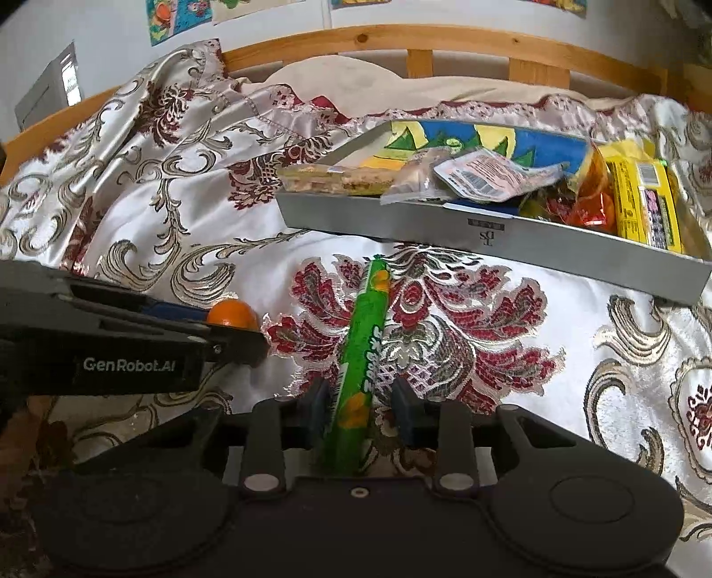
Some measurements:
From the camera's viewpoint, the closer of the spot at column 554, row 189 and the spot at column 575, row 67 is the spot at column 554, row 189.
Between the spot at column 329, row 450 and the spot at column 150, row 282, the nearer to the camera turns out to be the spot at column 329, row 450.
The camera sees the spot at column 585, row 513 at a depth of 3.9 cm.
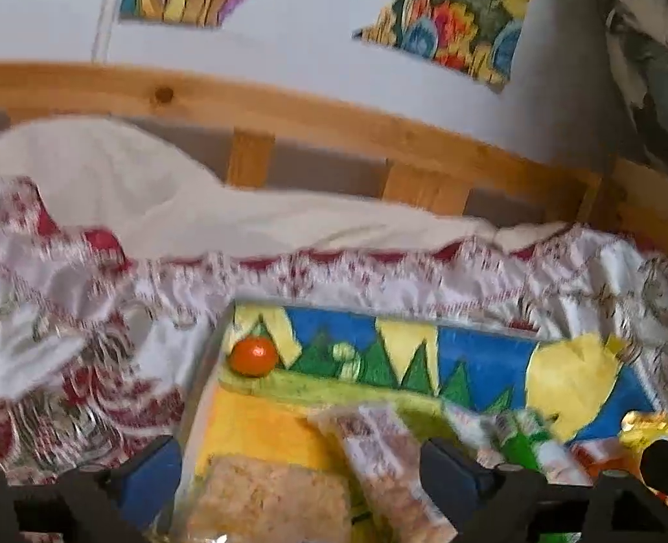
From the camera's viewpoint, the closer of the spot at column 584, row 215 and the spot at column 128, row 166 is the spot at column 128, row 166.
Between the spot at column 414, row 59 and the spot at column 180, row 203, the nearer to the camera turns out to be the spot at column 180, row 203.
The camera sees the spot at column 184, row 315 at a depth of 37.6 cm.
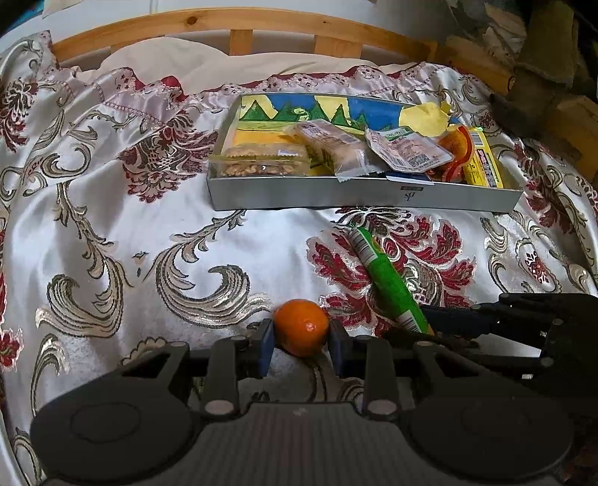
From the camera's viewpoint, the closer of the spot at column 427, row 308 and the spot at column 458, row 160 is the spot at column 427, row 308.
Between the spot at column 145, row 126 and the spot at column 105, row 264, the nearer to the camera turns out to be the spot at column 105, row 264.
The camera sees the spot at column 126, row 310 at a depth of 15.2 cm.
